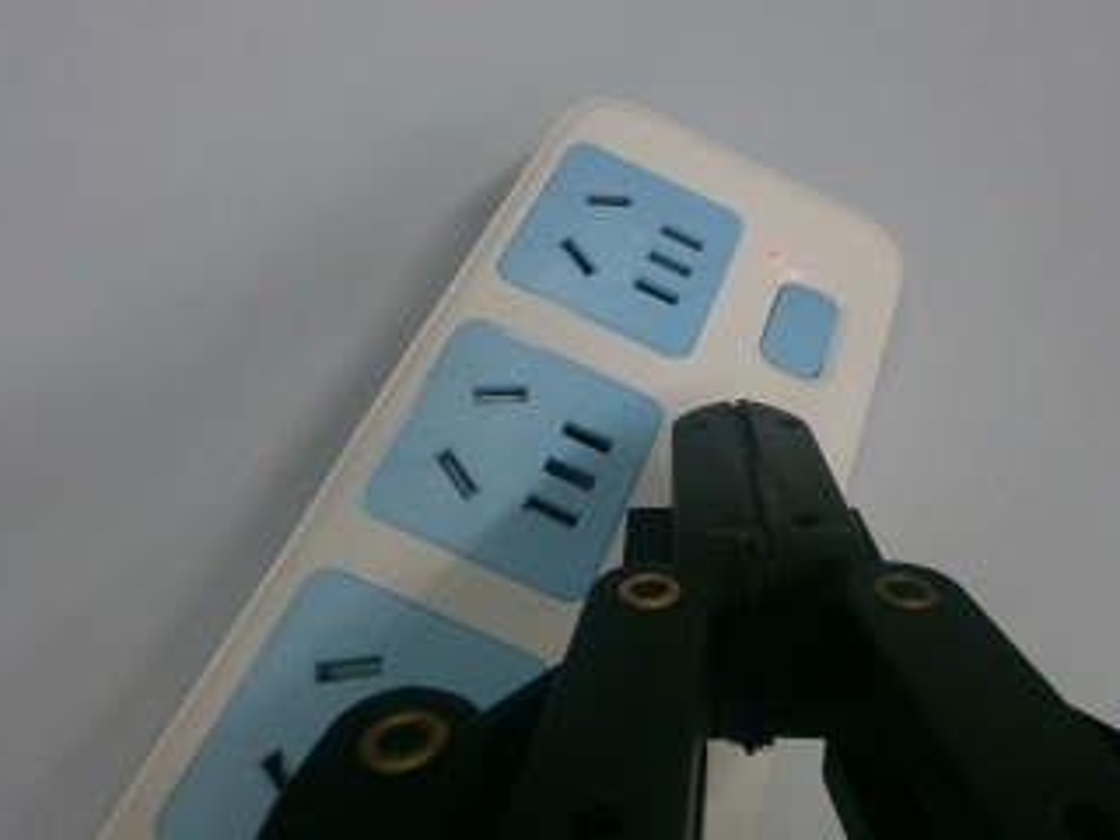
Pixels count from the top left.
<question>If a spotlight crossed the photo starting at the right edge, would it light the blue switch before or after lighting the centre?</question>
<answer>before</answer>
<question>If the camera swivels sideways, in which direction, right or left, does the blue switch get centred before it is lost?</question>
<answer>right</answer>
